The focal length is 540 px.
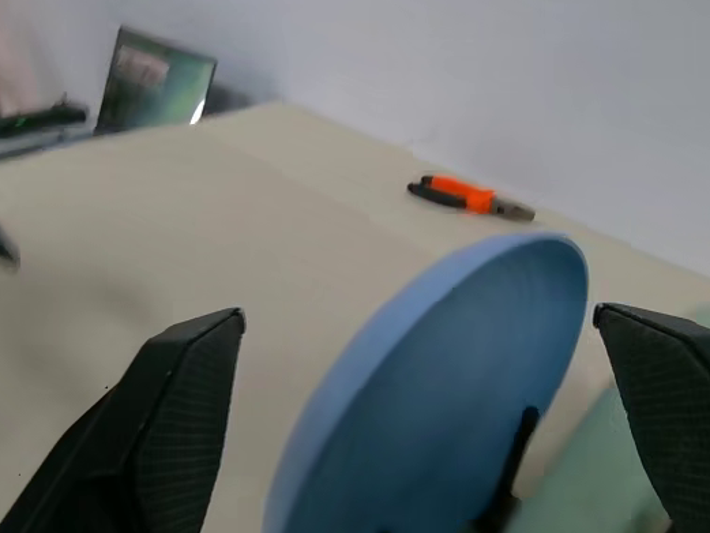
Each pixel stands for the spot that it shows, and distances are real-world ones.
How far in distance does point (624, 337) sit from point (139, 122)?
1.036 meters

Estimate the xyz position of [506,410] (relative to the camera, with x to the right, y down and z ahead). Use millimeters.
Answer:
(69, 67, 245)

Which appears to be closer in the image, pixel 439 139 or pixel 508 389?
pixel 508 389

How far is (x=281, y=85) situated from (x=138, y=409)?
871 millimetres

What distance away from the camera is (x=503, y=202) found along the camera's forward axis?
24.63 inches

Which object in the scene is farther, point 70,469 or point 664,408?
point 664,408

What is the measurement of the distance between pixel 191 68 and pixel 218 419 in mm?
945

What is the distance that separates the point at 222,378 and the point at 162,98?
0.975 metres

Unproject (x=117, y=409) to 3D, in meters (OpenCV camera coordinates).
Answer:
(-0.029, 0.017, 0.066)

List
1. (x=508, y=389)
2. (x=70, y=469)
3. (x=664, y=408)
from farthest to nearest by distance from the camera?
(x=508, y=389)
(x=664, y=408)
(x=70, y=469)

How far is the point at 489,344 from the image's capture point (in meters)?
0.208

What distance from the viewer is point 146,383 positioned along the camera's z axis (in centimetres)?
6.9

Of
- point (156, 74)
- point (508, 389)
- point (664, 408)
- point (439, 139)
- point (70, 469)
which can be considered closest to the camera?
point (70, 469)

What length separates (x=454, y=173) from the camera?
2.324ft

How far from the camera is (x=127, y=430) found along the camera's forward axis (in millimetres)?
62

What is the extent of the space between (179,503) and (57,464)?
0.017 m

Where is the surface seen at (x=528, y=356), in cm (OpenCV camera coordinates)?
(7.7, 4.0, 23.7)

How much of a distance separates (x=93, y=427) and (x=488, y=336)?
0.162 m

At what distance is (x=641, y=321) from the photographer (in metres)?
0.089

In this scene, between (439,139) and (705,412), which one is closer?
(705,412)

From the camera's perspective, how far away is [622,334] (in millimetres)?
95

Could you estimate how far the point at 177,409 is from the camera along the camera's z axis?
71 mm

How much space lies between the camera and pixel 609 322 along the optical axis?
0.100 metres
